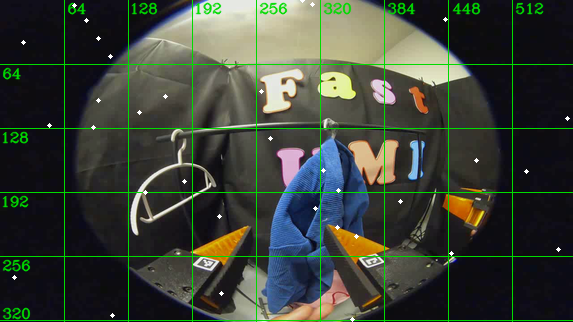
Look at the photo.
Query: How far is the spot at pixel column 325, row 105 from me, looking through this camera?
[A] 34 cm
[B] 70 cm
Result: [B] 70 cm
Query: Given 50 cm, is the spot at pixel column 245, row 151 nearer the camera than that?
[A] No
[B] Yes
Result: [A] No
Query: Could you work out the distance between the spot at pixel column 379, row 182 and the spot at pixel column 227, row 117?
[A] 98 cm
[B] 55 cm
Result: [A] 98 cm
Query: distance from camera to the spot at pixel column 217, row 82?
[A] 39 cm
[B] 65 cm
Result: [B] 65 cm
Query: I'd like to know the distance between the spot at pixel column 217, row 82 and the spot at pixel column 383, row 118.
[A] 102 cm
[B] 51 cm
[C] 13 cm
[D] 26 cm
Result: [A] 102 cm
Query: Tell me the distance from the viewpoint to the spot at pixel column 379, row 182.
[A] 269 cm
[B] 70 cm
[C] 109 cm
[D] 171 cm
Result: [B] 70 cm
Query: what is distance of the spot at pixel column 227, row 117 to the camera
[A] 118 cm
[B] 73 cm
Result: [B] 73 cm
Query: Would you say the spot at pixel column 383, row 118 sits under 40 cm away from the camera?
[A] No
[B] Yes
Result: [A] No
